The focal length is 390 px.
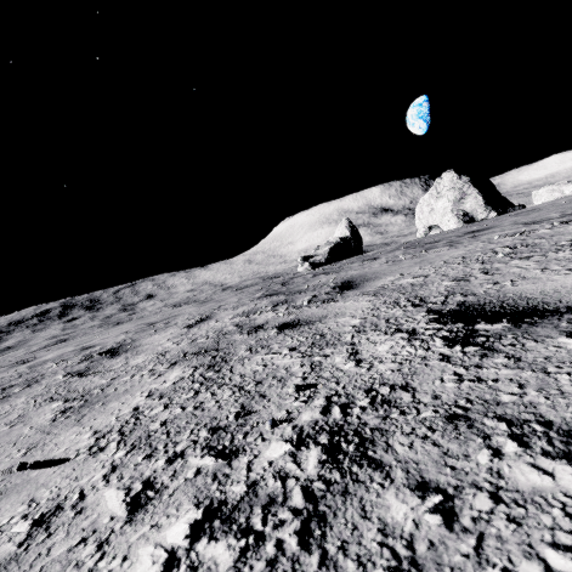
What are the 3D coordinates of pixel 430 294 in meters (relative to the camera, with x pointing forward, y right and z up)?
(2.32, 0.86, -0.05)

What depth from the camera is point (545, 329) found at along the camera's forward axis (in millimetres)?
1277

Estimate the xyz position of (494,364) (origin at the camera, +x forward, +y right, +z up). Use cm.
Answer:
(114, 61, -23)

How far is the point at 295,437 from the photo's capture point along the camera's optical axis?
42.2 inches

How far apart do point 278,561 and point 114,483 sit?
68cm

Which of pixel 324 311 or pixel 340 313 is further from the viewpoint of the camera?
pixel 324 311

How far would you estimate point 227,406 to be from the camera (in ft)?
4.88

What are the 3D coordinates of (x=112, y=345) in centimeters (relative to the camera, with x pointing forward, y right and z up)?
(501, -223, -77)

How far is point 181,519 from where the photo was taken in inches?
34.0

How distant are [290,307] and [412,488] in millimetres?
2827

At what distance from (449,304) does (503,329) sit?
1.89ft

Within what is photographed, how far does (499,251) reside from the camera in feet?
10.1

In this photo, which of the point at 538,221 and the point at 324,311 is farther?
the point at 538,221

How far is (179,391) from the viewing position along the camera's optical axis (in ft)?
6.24

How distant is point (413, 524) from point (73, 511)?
89 cm

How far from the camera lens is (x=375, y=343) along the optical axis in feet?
5.58

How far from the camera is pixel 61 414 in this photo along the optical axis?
7.14 ft

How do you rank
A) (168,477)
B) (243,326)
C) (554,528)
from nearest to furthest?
(554,528)
(168,477)
(243,326)

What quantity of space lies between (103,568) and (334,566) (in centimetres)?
48

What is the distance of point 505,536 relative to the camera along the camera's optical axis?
1.90ft

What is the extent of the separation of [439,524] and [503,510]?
0.10 metres

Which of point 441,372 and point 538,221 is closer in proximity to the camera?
point 441,372

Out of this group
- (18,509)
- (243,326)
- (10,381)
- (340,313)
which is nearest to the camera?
(18,509)
